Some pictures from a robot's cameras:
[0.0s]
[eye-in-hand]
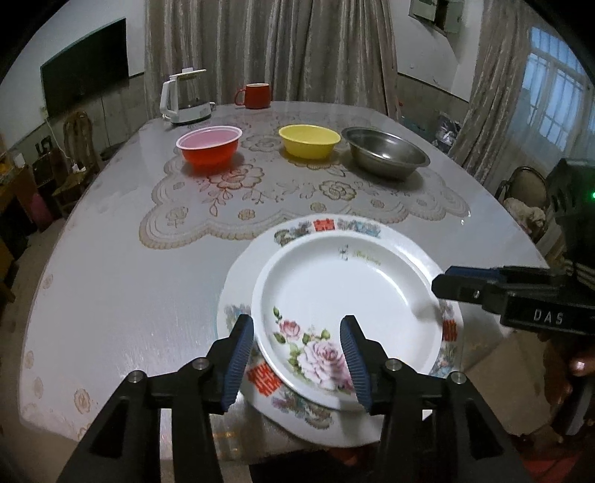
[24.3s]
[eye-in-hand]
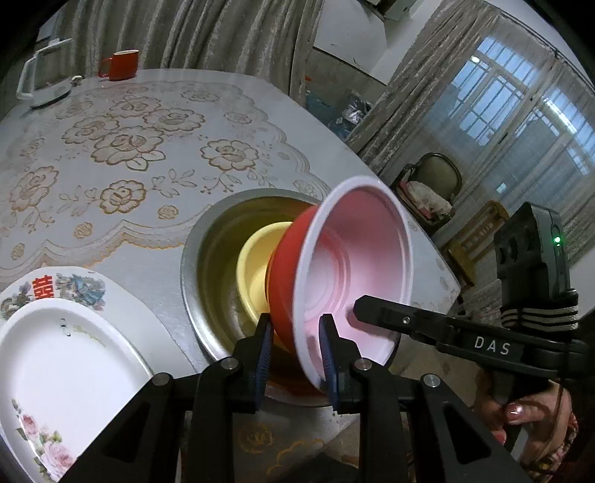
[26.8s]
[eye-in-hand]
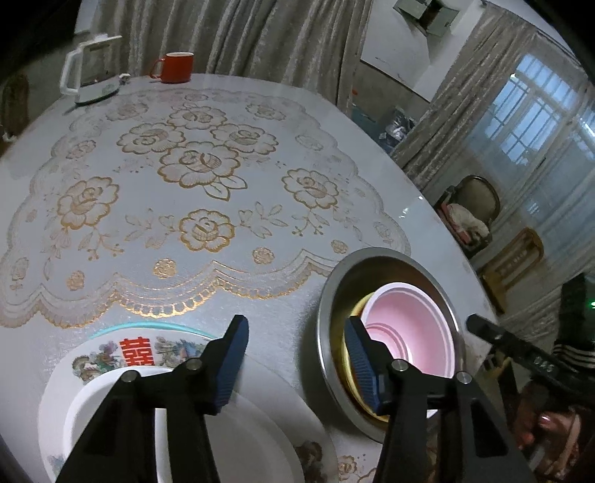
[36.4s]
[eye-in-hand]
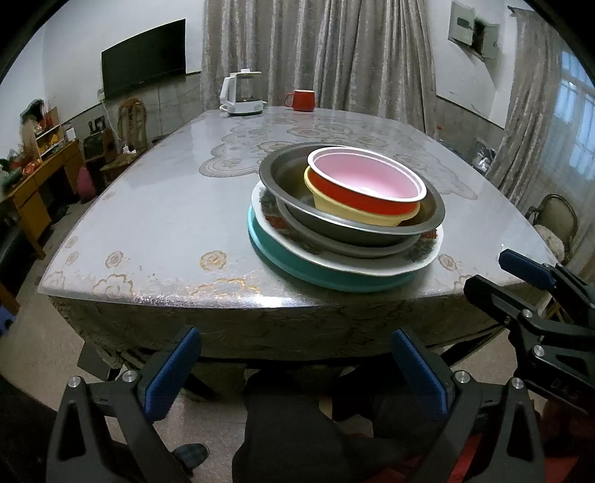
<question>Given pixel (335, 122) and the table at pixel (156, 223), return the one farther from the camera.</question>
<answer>Pixel (335, 122).</answer>
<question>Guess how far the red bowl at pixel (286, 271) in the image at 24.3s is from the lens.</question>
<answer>9 cm.</answer>
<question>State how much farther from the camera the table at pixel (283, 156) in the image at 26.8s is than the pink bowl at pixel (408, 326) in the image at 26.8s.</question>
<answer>13 cm.</answer>
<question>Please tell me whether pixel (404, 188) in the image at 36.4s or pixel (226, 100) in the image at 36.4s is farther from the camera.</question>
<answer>Pixel (226, 100) in the image at 36.4s.</answer>
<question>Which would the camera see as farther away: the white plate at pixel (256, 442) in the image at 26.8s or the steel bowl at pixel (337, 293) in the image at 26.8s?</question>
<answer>The steel bowl.</answer>
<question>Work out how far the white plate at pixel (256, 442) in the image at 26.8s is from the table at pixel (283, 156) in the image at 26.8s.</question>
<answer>35 cm.</answer>
